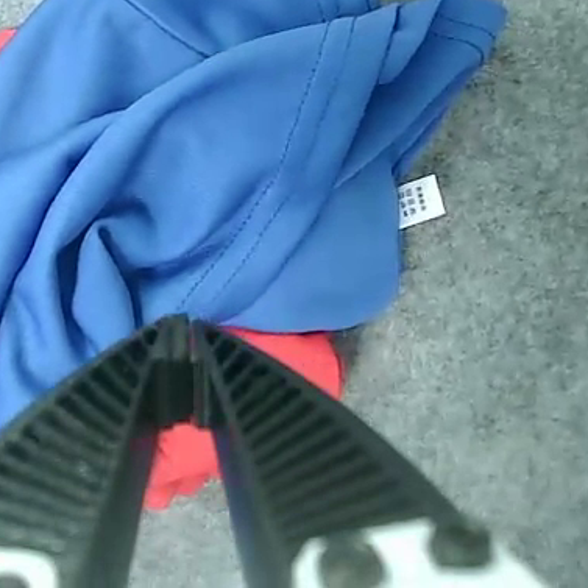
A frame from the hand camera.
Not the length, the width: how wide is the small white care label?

Approximately 1.4 centimetres.

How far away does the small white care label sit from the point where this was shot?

The small white care label sits about 23.0 centimetres away.

